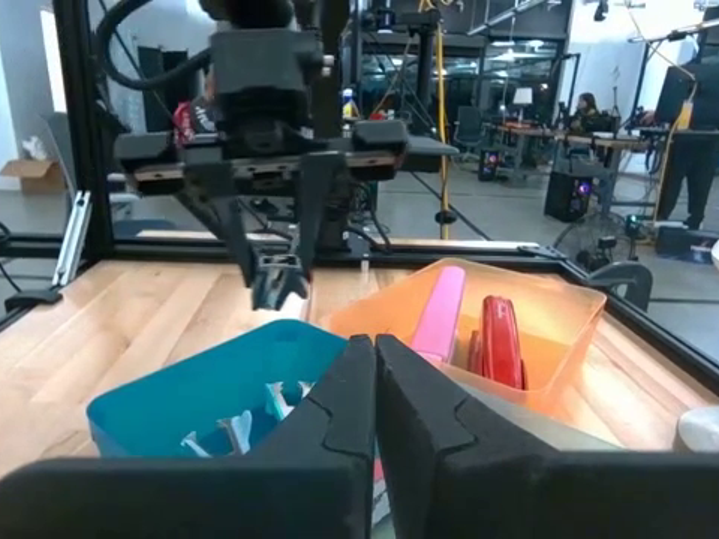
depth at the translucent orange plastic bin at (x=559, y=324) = 0.547m
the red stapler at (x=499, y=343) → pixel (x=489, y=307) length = 0.069m
